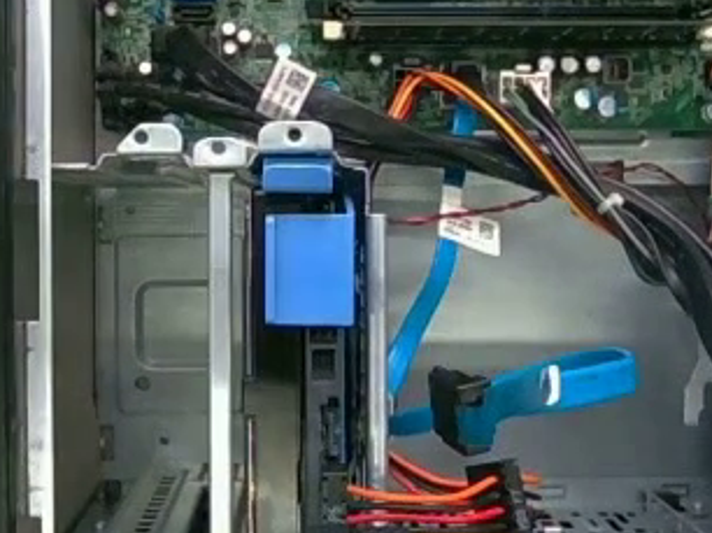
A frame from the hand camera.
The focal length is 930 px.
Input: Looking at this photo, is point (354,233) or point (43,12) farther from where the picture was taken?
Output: point (354,233)
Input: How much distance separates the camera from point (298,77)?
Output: 281 mm
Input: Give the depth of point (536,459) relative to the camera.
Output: 386 mm
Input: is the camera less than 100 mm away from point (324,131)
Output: no
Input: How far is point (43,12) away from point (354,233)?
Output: 90 mm
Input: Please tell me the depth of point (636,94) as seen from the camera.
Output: 362 mm
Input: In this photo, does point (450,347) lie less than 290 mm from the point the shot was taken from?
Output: no
